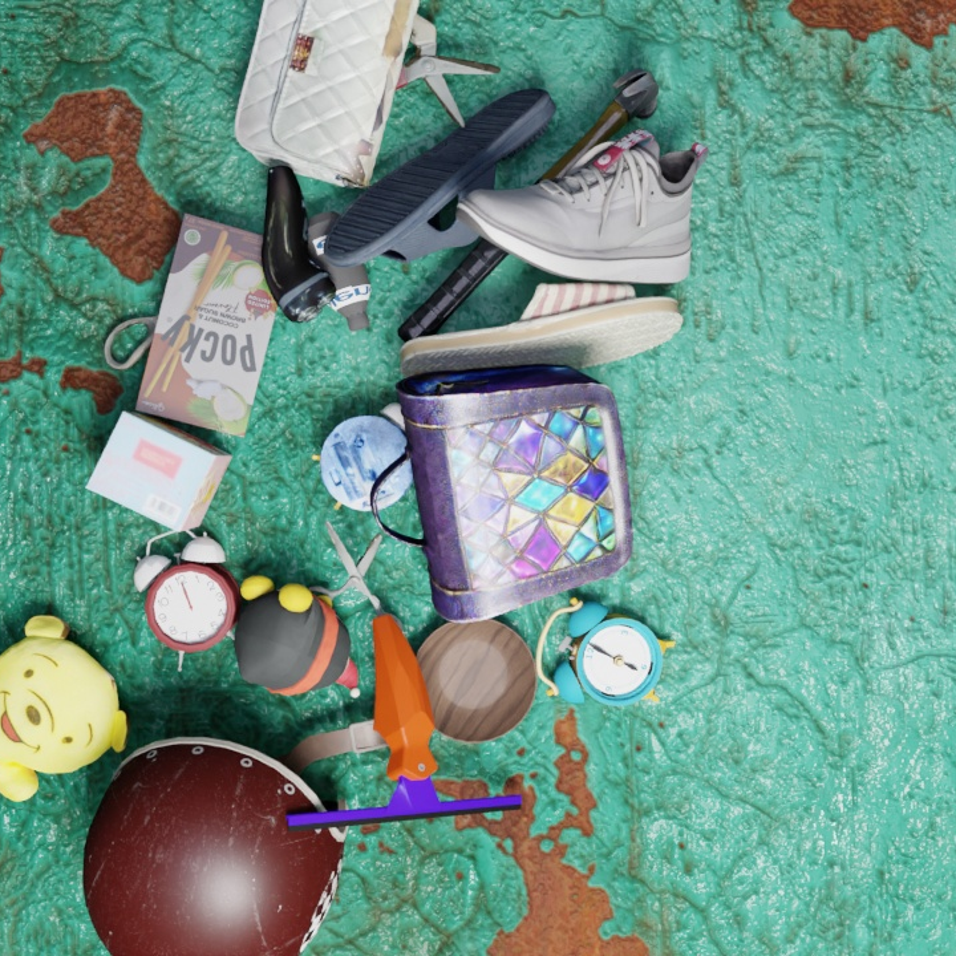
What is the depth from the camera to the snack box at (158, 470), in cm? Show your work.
Edges: (104, 448), (212, 499)
Actual size across the view: about 11.0 cm
Size in the image = sqrt((212 - 104)^2 + (499 - 448)^2) = 119 px
Focal length: about 1220 px
Depth = focal length * actual size / size in the image = 1220 * 11.0 / 119 = 112.8 cm
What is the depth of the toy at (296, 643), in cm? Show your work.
Edges: (233, 637), (349, 637)
Actual size across the view: about 10.7 cm
Size in the image = 349 - 233 = 116 px
Depth = focal length * actual size / size in the image = 1220 * 10.7 / 116 = 112.5 cm
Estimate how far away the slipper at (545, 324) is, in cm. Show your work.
Edges: (406, 342), (680, 327)
Actual size across the view: about 25.3 cm
Size in the image = sqrt((680 - 406)^2 + (342 - 327)^2) = 274 px
Depth = focal length * actual size / size in the image = 1220 * 25.3 / 274 = 112.6 cm
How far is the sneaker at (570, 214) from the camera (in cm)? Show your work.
Edges: (458, 206), (690, 219)
Actual size across the view: about 20.3 cm
Size in the image = sqrt((690 - 458)^2 + (219 - 206)^2) = 232 px
Depth = focal length * actual size / size in the image = 1220 * 20.3 / 232 = 106.8 cm
